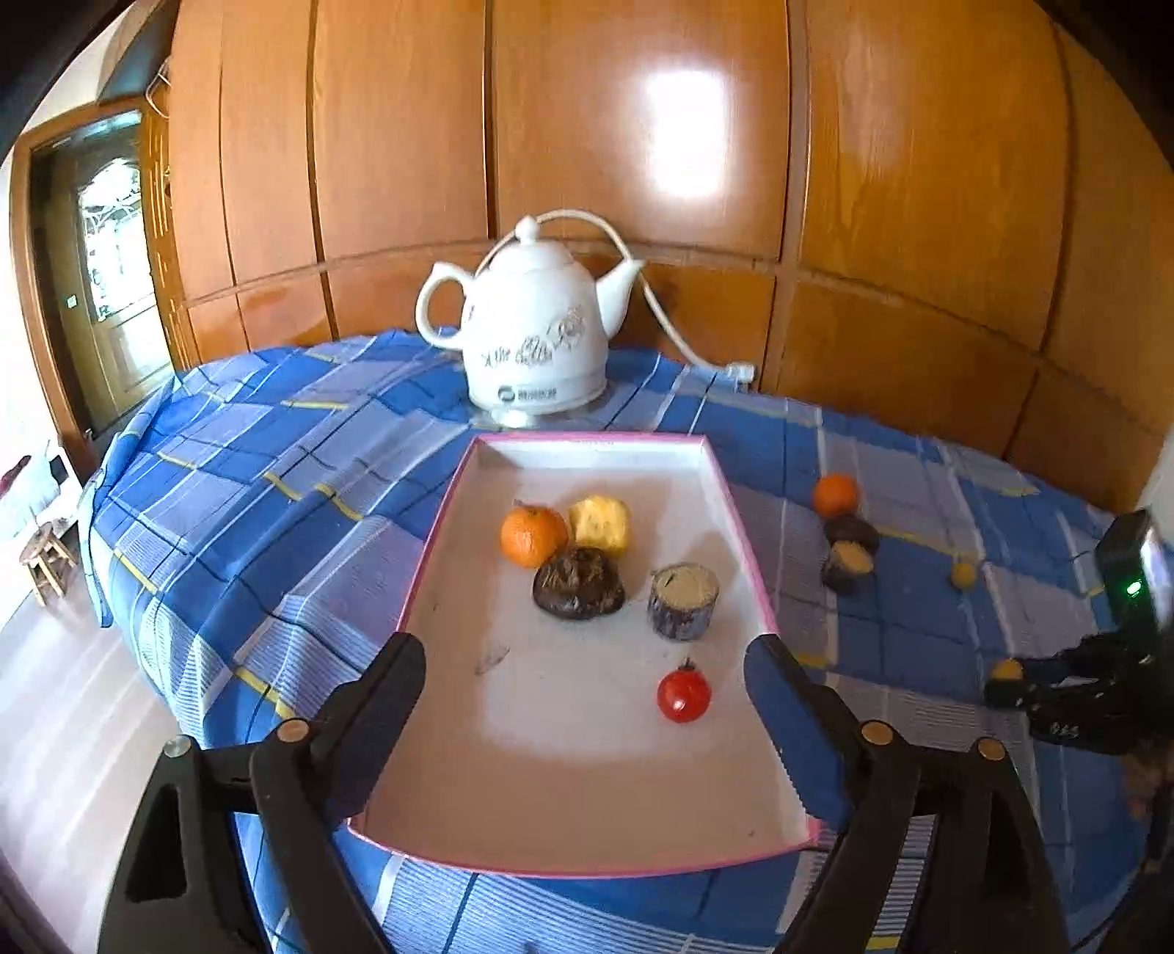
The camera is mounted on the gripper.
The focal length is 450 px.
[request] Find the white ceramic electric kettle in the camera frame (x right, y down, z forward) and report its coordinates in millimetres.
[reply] -39, -169, 380
